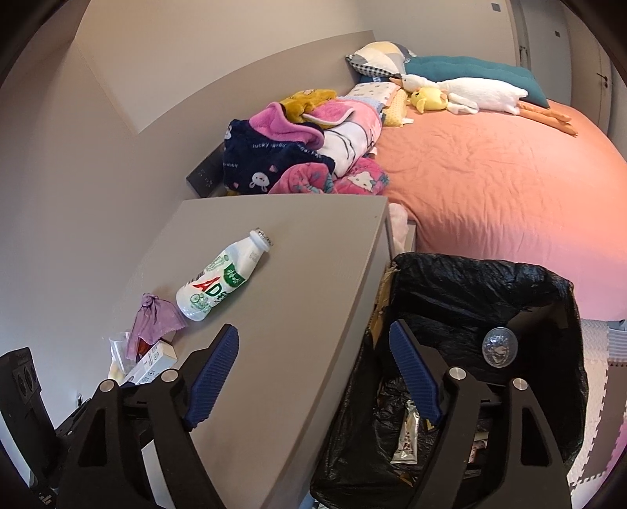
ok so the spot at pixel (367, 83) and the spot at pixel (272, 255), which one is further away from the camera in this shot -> The spot at pixel (367, 83)
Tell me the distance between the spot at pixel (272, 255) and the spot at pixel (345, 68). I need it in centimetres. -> 150.3 cm
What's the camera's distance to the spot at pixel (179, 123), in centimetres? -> 46.1 cm
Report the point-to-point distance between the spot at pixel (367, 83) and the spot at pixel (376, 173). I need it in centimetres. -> 107.4 cm
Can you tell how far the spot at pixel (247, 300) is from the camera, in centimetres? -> 27.6 cm
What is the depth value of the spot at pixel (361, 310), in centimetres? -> 27.0 cm
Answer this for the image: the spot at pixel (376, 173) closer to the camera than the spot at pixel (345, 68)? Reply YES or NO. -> YES
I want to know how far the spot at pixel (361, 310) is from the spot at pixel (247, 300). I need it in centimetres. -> 13.5 cm
